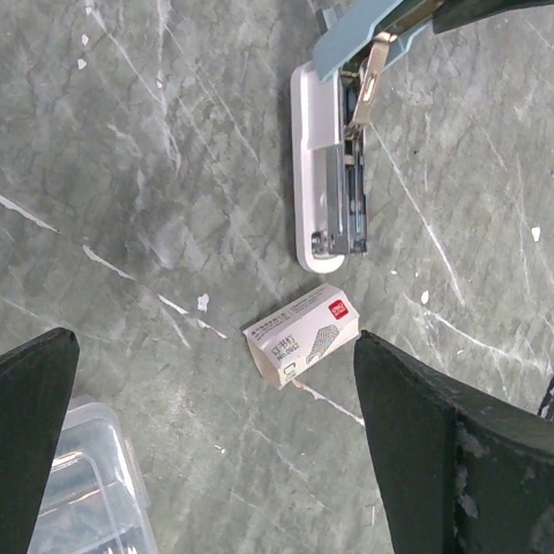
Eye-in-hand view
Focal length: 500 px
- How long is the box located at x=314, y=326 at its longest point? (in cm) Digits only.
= 5.6
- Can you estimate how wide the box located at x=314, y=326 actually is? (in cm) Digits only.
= 3.1
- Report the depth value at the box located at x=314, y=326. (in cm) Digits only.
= 24.7
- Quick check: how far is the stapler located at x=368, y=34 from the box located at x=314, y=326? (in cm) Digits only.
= 13.3
